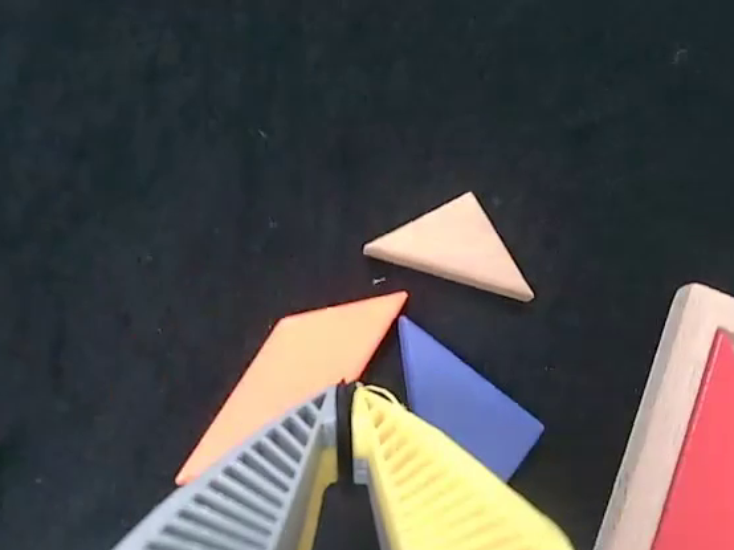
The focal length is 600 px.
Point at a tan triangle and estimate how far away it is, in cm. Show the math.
Location: (456, 251)
Edges: (446, 278), (472, 193)
Size in pixels = sqrt((472 - 446)^2 + (278 - 193)^2) = 89 px
Physical size: about 2.5 cm
Depth = focal length * physical size / size in pixels = 600 * 2.5 / 89 = 16.9 cm
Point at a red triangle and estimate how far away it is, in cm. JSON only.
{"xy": [729, 502], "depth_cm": 15.6}
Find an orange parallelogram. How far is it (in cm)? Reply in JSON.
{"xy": [294, 379], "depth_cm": 15.2}
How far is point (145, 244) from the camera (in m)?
0.167
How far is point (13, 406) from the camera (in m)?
0.156
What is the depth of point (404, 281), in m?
0.170
